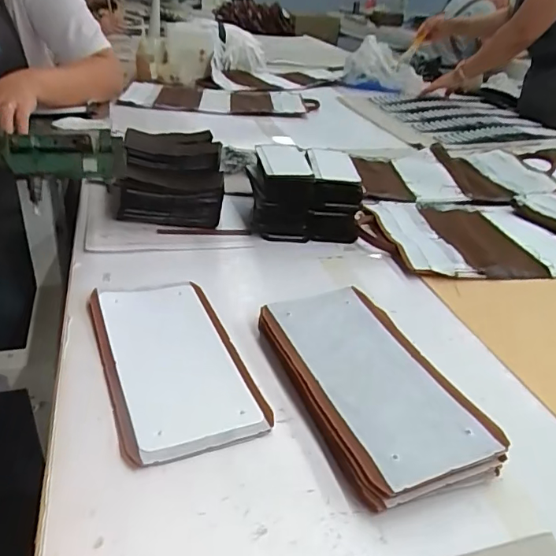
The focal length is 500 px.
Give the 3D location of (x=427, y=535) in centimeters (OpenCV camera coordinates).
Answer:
(11.1, 19.1, 37.1)

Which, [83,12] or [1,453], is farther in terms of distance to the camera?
[1,453]

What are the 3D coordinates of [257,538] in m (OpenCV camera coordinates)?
(-0.015, 0.186, 0.359)

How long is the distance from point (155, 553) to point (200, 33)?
155.9 cm

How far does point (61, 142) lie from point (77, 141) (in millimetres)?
19

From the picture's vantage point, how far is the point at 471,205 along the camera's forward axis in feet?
3.011

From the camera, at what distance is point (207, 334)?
0.545 metres

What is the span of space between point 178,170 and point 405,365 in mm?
470

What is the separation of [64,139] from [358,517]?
1.732 ft

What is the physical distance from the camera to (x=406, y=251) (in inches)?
28.90

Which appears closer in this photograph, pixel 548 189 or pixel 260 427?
pixel 260 427

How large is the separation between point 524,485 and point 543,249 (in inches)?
18.69

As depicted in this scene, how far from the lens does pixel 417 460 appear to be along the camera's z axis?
0.399 meters

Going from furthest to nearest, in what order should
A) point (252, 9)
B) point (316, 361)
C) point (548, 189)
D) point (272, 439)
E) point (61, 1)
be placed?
point (252, 9)
point (548, 189)
point (61, 1)
point (316, 361)
point (272, 439)

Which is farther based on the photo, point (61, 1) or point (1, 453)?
point (1, 453)

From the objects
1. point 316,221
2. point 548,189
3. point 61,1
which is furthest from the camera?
point 548,189

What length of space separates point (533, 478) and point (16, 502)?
1.063 m

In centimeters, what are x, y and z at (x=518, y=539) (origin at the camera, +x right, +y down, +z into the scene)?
(18.0, 19.6, 37.6)

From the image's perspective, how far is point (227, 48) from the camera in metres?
1.628

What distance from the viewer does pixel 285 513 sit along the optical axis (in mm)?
376

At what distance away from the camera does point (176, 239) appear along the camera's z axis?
729mm

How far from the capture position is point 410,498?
1.259 ft

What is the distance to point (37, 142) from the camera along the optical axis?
23.59 inches
